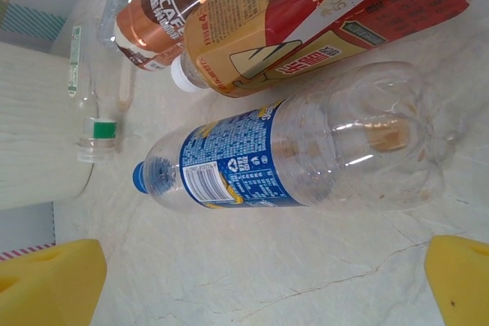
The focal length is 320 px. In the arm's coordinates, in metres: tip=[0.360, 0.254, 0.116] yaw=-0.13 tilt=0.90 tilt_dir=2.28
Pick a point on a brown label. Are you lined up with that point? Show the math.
Brown label: pixel (160, 8)
Spot straight below the gripper: (397, 212)
Offset right in the image ≈ -0.135 m
Offset up in the image ≈ 0.136 m
Image right, in the arm's axes = (cos(yaw), sin(yaw)) = (cos(-0.13), sin(-0.13)) = (0.992, -0.130)
Image up, in the arm's axes = (-sin(yaw), cos(yaw)) = (0.130, 0.992)
Move = offset right · image right + offset up · image up = -0.135 · (0.992, -0.130) + 0.136 · (0.130, 0.992) = (-0.116, 0.152) m
Target = tip + move = (0.360, 0.254) + (-0.116, 0.152) = (0.244, 0.406) m
Length of the move = √((-0.116)² + 0.152²) = 0.191 m
Lined up (within 0.02 m)? 0.191 ≥ 0.02, so no
